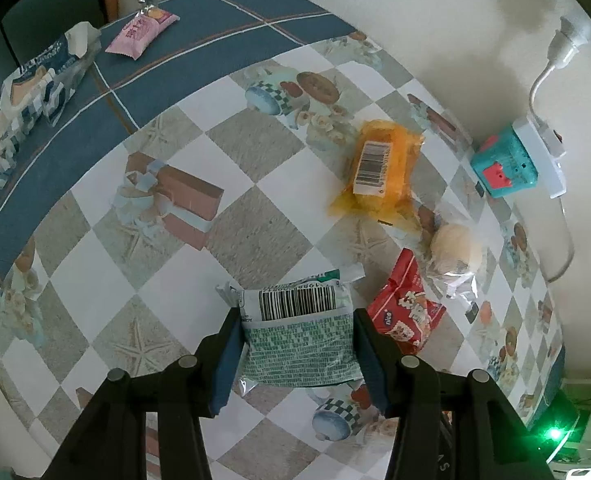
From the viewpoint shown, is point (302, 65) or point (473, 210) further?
point (473, 210)

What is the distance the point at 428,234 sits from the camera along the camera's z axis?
0.23 meters

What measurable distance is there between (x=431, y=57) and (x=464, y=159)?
0.17 metres

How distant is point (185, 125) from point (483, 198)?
38.3 cm

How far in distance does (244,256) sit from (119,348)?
0.12m

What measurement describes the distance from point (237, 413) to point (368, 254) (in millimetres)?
168

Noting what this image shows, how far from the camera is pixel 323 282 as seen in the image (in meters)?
0.11

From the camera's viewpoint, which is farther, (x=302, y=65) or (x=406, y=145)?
(x=302, y=65)

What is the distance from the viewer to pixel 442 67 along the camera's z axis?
0.27 meters

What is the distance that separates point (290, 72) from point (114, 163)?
0.667 ft

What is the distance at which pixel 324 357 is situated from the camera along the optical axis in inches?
4.05

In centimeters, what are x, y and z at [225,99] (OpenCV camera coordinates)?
(-6.7, -13.5, 20.6)

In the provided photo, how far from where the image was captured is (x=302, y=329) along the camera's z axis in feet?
0.34

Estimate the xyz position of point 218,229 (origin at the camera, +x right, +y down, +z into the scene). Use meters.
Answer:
(-0.057, -0.008, 0.180)

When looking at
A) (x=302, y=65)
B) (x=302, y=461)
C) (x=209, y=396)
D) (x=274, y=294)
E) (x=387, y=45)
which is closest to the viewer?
(x=209, y=396)

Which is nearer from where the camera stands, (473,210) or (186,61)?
(186,61)

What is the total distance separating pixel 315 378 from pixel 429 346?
165 millimetres

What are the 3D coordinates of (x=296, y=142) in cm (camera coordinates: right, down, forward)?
(0.1, -8.8, 21.5)

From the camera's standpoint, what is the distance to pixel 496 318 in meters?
0.24

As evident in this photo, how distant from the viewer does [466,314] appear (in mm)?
229

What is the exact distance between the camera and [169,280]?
0.16 m

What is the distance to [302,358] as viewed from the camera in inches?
4.10

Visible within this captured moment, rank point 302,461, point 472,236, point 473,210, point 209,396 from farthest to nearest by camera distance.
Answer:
point 473,210
point 472,236
point 302,461
point 209,396
